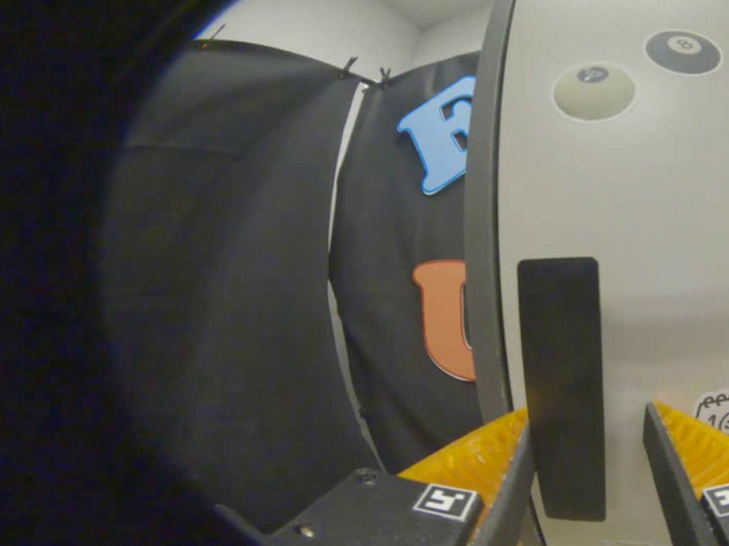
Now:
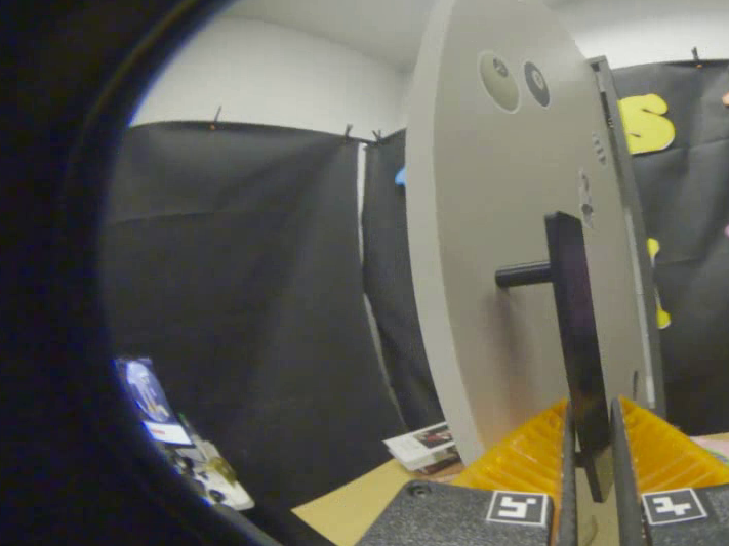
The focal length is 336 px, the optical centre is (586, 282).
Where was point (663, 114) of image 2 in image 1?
hidden
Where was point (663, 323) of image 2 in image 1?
hidden
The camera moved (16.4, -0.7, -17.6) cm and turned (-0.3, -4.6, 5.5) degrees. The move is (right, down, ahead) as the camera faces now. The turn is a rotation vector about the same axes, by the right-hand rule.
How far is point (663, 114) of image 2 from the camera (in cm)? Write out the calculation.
In image 1: hidden, so can't triangulate
Estimated depth ≈ 96.2 cm
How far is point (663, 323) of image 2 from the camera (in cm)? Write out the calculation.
In image 1: hidden, so can't triangulate
Estimated depth ≈ 100.3 cm
